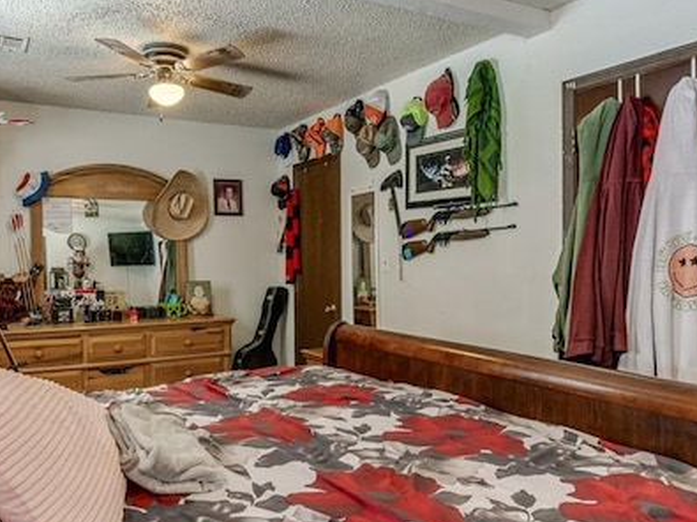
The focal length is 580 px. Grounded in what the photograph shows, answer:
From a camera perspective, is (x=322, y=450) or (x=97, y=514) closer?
(x=97, y=514)

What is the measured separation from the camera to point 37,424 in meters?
1.05

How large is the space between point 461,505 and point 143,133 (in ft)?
12.9

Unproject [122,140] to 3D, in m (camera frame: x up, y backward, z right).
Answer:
(0.92, -4.29, -1.72)

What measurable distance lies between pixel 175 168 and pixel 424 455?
359 cm

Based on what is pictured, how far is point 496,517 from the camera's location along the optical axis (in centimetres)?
118

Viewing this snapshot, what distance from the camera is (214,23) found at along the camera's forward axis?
2.73 metres

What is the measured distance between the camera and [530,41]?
9.66ft

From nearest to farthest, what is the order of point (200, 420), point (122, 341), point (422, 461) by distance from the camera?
point (422, 461), point (200, 420), point (122, 341)

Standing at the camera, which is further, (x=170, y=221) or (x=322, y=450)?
(x=170, y=221)

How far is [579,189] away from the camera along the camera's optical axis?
8.38 feet

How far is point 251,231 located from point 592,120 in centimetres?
301

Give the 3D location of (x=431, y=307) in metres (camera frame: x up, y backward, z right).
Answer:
(-0.28, -3.52, 0.48)

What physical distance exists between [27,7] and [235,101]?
1710mm

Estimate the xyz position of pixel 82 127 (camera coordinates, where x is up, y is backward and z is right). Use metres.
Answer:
(0.98, -4.13, -1.96)

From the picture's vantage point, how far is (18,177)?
391cm

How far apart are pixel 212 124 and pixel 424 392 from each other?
3.28 metres

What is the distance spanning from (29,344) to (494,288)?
2852 mm

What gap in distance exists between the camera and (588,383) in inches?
70.6

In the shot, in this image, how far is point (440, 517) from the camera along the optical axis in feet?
3.86

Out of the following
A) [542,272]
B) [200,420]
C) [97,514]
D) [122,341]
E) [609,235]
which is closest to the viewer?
[97,514]

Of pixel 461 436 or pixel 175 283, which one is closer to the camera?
pixel 461 436

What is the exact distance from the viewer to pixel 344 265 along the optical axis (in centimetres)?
423
